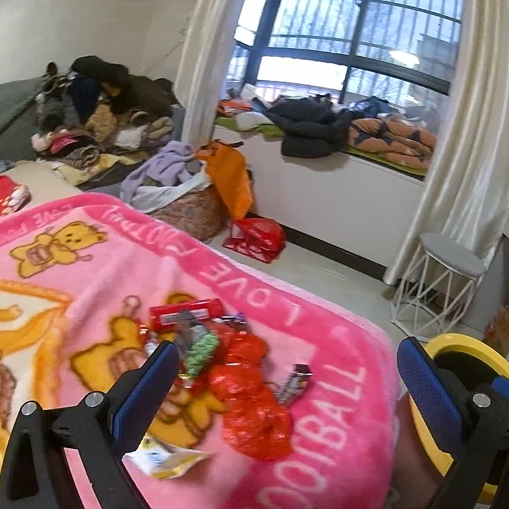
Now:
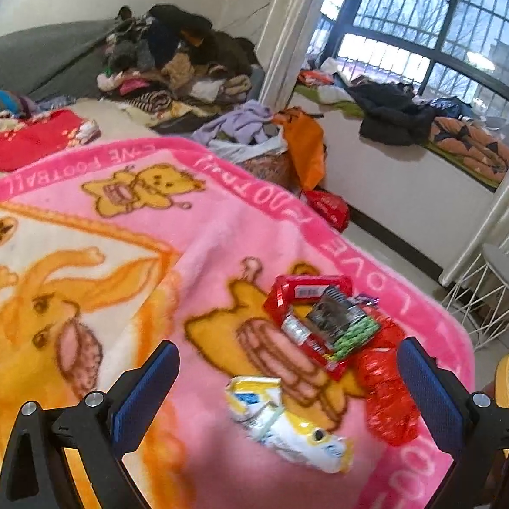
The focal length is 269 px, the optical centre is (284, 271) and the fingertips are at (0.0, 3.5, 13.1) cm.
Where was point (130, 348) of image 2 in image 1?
[29, 379]
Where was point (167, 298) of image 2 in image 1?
[56, 338]
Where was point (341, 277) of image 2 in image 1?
[212, 300]
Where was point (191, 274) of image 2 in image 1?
[77, 316]
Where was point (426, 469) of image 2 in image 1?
[312, 484]
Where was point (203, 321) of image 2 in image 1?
[85, 354]
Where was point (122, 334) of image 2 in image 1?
[25, 370]
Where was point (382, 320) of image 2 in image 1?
[231, 335]
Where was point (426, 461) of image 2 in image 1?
[311, 476]
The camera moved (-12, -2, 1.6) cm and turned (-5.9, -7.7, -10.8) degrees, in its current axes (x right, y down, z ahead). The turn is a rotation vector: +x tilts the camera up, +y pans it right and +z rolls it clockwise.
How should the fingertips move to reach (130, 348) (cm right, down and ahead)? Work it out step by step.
In image 1: (29, 379)
Lens distortion: too large to triangulate
Depth ≈ 18.3 cm
Right of the camera ≈ -12.3 cm
Down from the camera ≈ 6.1 cm
Offset = (right, down, depth) − fingertips = (-12.3, 6.1, 18.3) − (0.0, 3.5, 13.1) = (-12.3, 2.6, 5.2) cm
Between the fingers? no
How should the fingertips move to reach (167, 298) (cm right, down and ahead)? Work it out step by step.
In image 1: (56, 338)
Lens distortion: too large to triangulate
Depth ≈ 22.7 cm
Right of the camera ≈ -10.7 cm
Down from the camera ≈ 2.5 cm
Offset = (right, down, depth) − fingertips = (-10.7, 2.5, 22.7) − (0.0, 3.5, 13.1) = (-10.7, -1.0, 9.6) cm
Between the fingers? no
